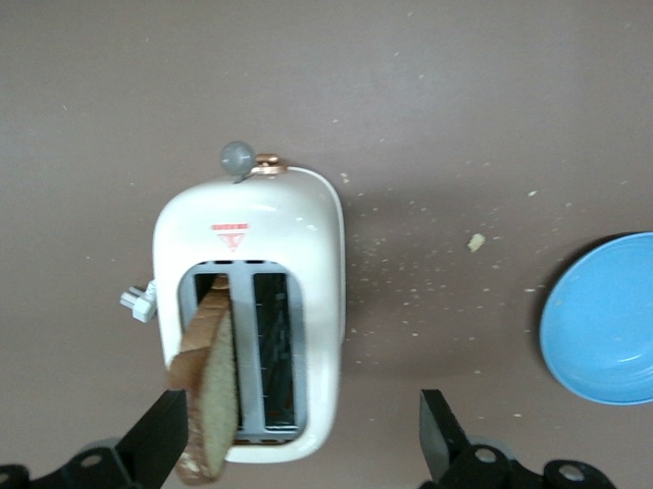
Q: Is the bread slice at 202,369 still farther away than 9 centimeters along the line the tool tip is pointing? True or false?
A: false
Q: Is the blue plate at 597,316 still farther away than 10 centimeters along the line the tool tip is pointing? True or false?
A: true
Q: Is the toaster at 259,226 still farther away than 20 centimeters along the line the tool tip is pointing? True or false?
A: false
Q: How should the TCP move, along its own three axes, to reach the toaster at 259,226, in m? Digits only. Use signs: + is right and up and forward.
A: -0.036, +0.068, +0.103
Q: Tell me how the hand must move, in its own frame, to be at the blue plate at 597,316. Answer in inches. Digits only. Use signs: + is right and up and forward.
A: +12.0, -1.4, +10.4
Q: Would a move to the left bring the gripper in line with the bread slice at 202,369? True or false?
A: true
